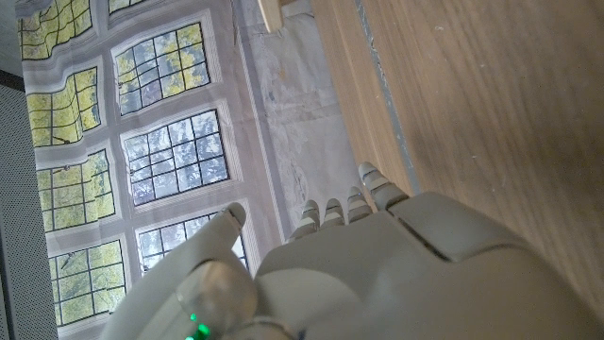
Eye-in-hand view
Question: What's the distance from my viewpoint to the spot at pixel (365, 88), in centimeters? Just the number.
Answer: 31.1

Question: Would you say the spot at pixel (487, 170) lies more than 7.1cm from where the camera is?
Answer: Yes

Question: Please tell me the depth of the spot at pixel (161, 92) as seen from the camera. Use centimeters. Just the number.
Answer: 55.7

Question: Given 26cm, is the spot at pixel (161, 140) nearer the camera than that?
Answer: No

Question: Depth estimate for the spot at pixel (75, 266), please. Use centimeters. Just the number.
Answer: 58.0

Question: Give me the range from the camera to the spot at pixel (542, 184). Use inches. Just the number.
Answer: 4.1

